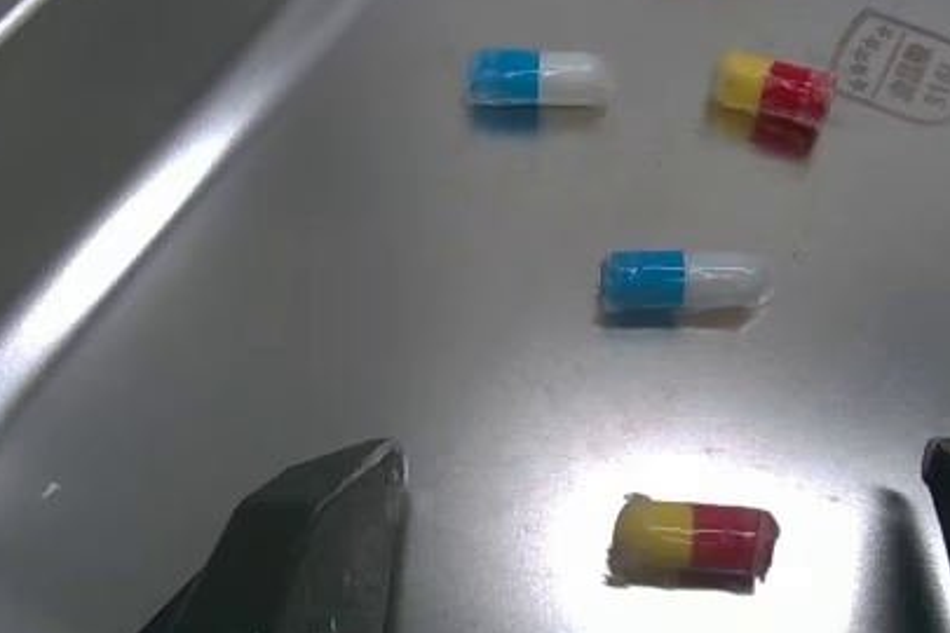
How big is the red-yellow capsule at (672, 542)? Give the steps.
Physical size ≈ 1.8 cm
Endpoints: (611, 539), (773, 548)
Size in pixels = √((773 − 611)² + (548 − 539)²) = 162 px
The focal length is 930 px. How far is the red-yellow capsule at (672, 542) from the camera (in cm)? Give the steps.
Distance = focal length × physical size / size in pixels = 930 × 1.8 / 162 = 10.3 cm
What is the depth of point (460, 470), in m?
0.110
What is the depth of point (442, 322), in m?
0.118
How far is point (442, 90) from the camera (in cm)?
13.3
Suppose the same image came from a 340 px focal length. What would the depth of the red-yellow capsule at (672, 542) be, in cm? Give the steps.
Distance = focal length × physical size / size in pixels = 340 × 1.8 / 162 = 3.8 cm
